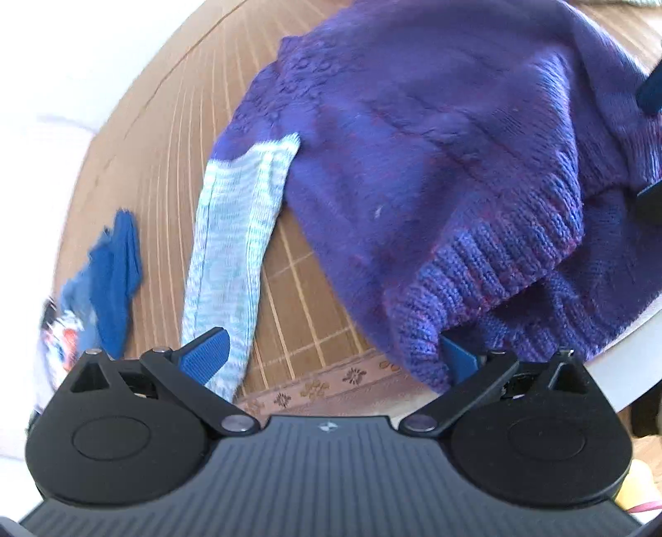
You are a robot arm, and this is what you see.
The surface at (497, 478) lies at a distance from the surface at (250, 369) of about 0.22 metres.
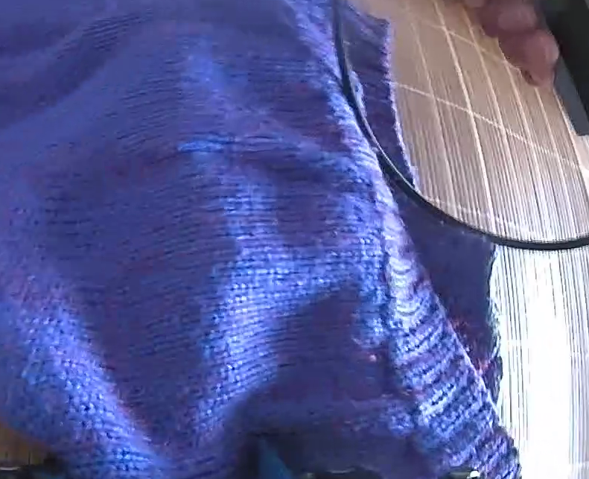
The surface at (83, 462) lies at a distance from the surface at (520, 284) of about 0.25 metres.
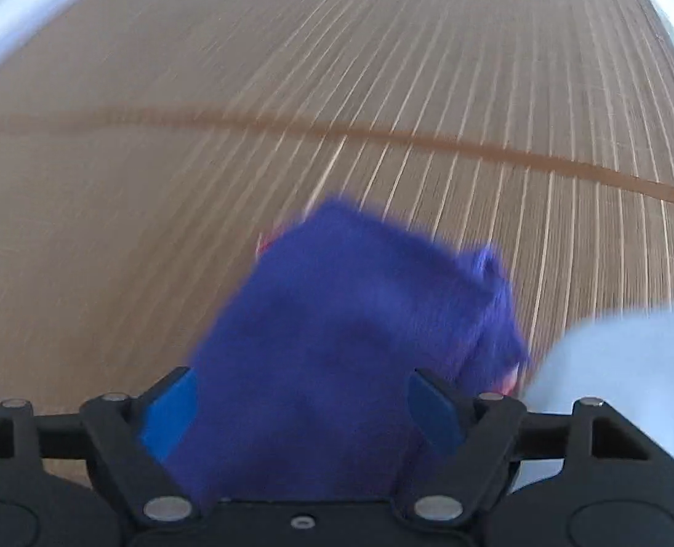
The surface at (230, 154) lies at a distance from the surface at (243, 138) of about 0.03 metres.
